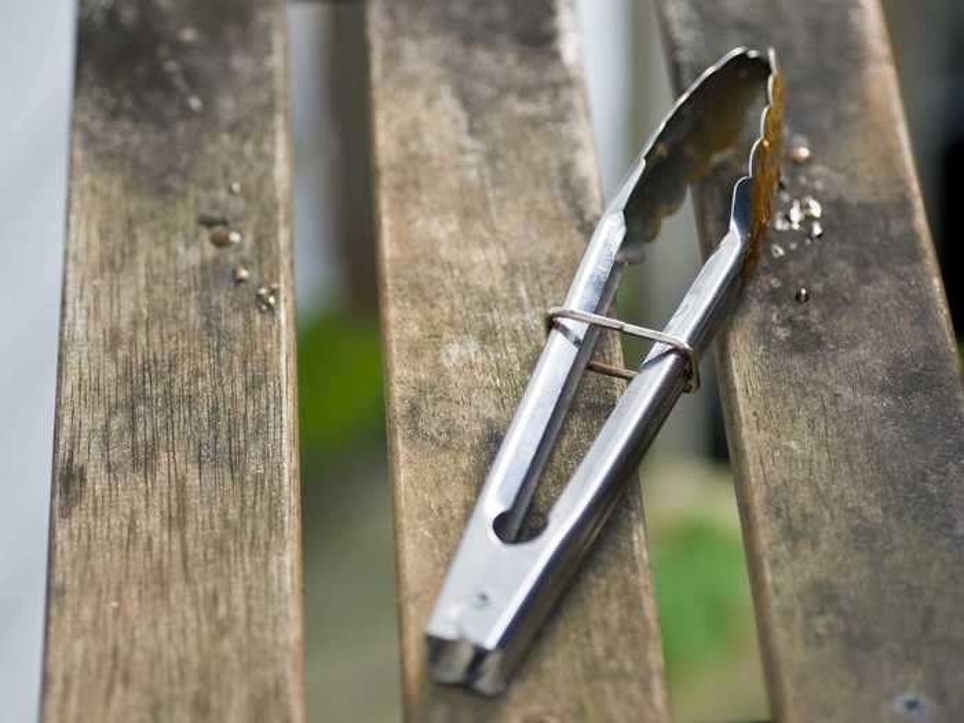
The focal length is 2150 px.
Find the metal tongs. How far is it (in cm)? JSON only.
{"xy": [635, 214], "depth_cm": 70.2}
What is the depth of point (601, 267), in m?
0.684
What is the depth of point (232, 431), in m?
0.677
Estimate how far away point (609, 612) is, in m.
0.640
